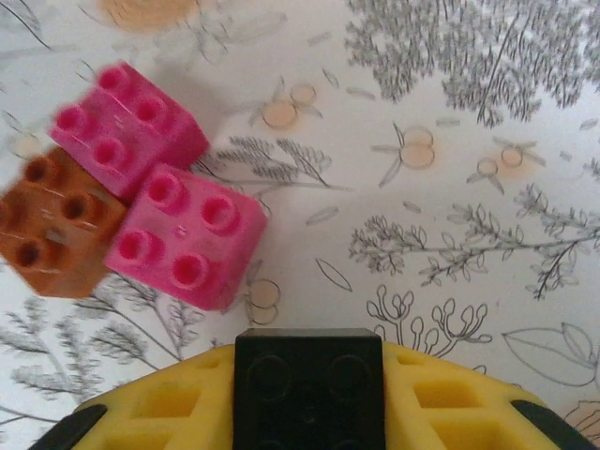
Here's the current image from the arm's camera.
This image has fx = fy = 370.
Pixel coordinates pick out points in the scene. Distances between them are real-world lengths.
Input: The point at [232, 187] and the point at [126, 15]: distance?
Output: 83 mm.
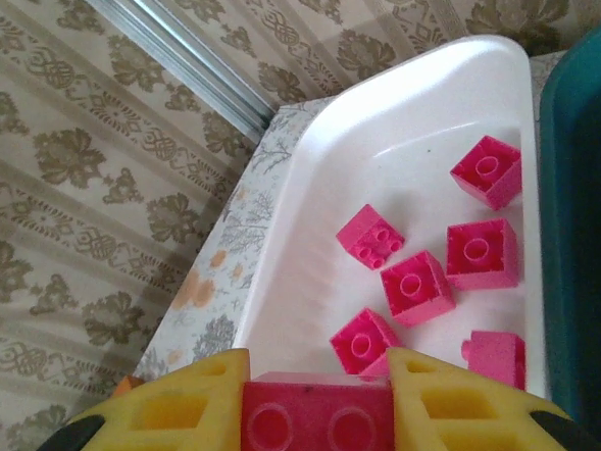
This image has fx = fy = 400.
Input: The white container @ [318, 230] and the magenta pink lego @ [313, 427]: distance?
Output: 223 mm.
